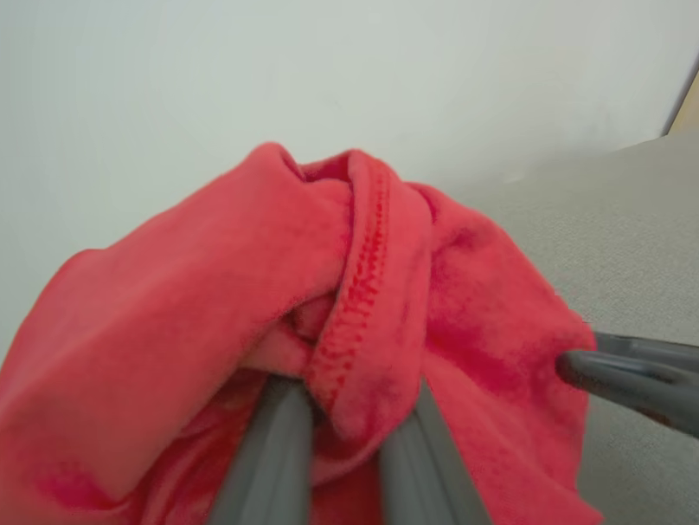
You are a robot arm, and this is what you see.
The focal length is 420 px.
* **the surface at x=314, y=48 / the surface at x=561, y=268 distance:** 465 millimetres.
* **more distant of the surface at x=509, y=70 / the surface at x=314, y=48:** The surface at x=509, y=70.
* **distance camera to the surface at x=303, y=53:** 627 millimetres.
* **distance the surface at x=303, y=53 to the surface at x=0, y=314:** 574 millimetres.
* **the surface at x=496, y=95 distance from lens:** 919 millimetres.
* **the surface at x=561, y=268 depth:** 516 millimetres.
